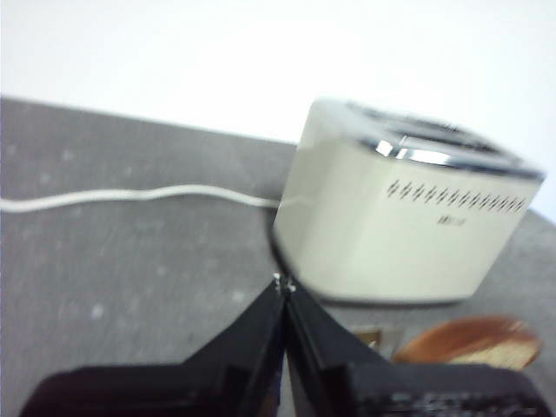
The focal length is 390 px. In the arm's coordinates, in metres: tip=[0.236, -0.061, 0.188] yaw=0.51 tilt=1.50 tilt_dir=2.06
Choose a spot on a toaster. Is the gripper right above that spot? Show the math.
Toaster: at (404, 213)
Going straight down, the gripper lands: below the image
Offset right in the image ~ 0.125 m
Offset up in the image ~ 0.214 m
Image right, in the arm's axes = (cos(yaw), sin(yaw)) = (cos(0.51), sin(0.51)) = (0.873, 0.488)
Image up, in the arm's axes = (-sin(yaw), cos(yaw)) = (-0.488, 0.873)
Move = offset right * image right + offset up * image up = 0.125 * (0.873, 0.488) + 0.214 * (-0.488, 0.873) = (0.005, 0.248) m
Goal = tip + move = (0.236, -0.061) + (0.005, 0.248) = (0.241, 0.187) m
Length of the move = sqrt(0.005**2 + 0.248**2) = 0.248 m
Lined up (within 0.02 m)? 0.248 >= 0.02, so no
